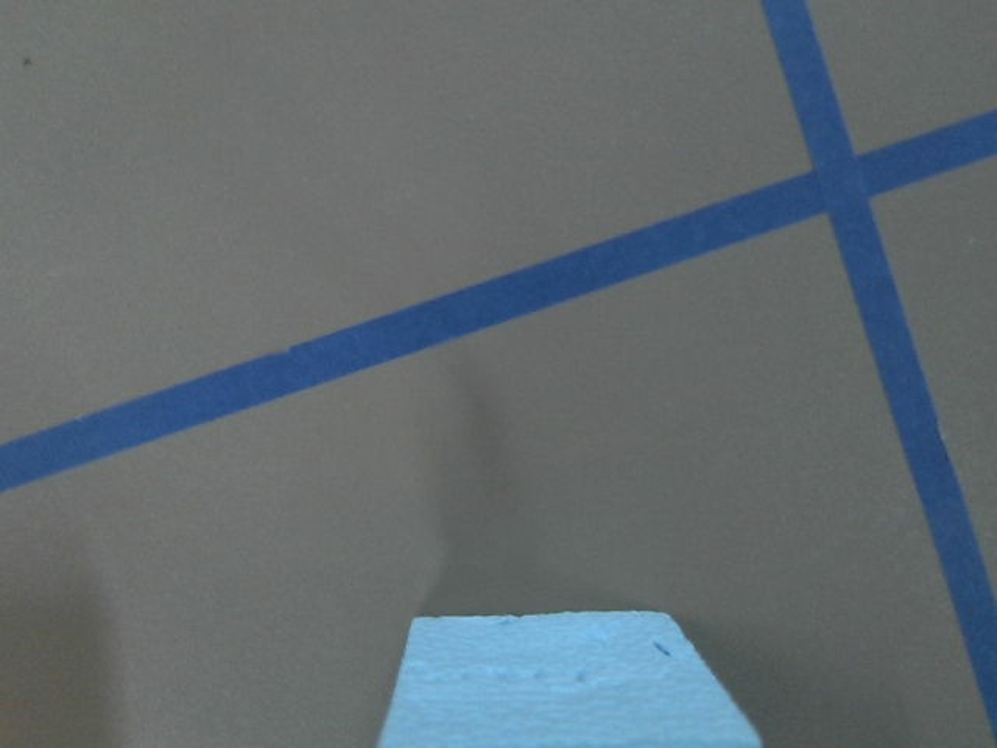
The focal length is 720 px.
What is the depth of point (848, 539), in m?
0.169
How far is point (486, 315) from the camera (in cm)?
16.3
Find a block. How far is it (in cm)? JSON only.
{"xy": [558, 678], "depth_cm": 13.4}
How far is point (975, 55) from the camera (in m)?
0.166
